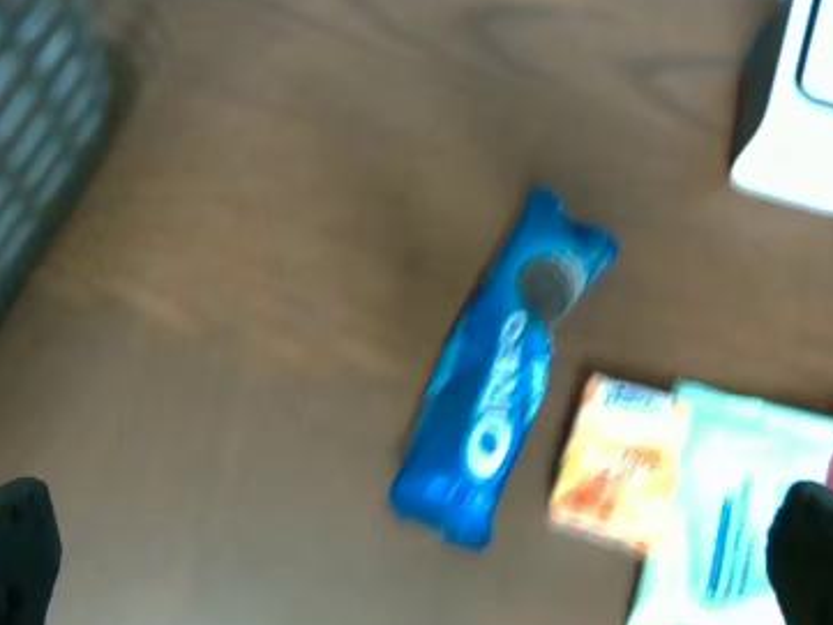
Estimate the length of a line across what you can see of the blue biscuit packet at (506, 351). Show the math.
Physical size ≈ 17.9 cm
Opposite edges: (430, 525), (566, 217)
Size in the image = √((566 − 430)² + (525 − 217)²) = 337 px
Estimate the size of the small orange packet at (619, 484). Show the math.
Physical size ≈ 7.8 cm
Opposite edges: (601, 540), (651, 389)
Size in the image = √((651 − 601)² + (540 − 389)²) = 159 px
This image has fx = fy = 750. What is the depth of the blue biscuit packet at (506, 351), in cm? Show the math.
Distance from the camera = focal length × physical size ÷ size in the image = 750 × 17.9 ÷ 337 = 39.8 cm
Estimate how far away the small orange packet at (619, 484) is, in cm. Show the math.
Distance from the camera = focal length × physical size ÷ size in the image = 750 × 7.8 ÷ 159 = 36.8 cm
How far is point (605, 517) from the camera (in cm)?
36.0
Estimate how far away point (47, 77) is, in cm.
32.5
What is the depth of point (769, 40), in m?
0.45
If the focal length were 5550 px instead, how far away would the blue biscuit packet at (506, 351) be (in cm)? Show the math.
Distance from the camera = focal length × physical size ÷ size in the image = 5550 × 17.9 ÷ 337 = 294.8 cm
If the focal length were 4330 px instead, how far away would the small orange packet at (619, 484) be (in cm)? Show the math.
Distance from the camera = focal length × physical size ÷ size in the image = 4330 × 7.8 ÷ 159 = 212.4 cm
